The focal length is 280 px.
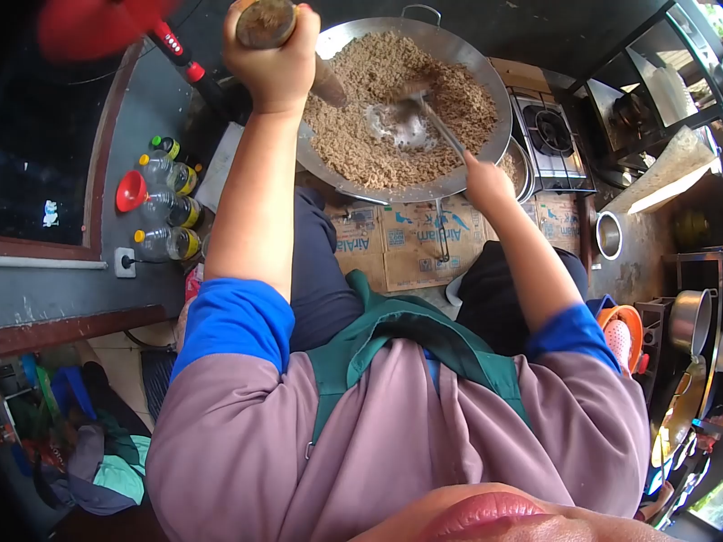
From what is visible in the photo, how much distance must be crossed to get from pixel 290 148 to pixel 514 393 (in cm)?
31.4

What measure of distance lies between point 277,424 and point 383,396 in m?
0.080

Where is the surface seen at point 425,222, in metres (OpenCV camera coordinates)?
(0.206, -0.156, 0.875)

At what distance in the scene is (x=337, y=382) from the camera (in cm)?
21.6

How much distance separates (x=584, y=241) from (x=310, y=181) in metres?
1.071

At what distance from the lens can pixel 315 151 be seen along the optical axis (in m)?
0.641

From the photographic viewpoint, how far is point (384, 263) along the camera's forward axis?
87.4cm

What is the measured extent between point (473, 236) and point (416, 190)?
1.196 feet

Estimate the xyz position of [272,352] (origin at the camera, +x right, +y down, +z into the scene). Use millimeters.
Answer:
(-81, 73, 235)

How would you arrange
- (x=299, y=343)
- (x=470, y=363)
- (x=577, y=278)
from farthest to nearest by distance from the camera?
1. (x=577, y=278)
2. (x=299, y=343)
3. (x=470, y=363)

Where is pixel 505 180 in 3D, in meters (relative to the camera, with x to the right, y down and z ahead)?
(0.227, -0.144, 0.385)

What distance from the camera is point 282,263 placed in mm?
313

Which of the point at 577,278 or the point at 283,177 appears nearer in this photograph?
the point at 283,177

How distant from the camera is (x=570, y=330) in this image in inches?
10.65

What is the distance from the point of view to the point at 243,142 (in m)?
0.229

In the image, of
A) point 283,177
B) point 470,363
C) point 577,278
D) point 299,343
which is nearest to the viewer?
point 470,363

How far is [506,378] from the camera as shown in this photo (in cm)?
23.0

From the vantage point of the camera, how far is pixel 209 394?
0.154 metres

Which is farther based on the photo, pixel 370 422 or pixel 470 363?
pixel 470 363

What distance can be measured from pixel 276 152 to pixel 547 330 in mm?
380

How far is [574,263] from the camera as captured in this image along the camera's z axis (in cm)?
41.2

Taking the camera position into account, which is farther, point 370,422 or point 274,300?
point 274,300

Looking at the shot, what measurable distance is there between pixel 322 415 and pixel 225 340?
98 millimetres
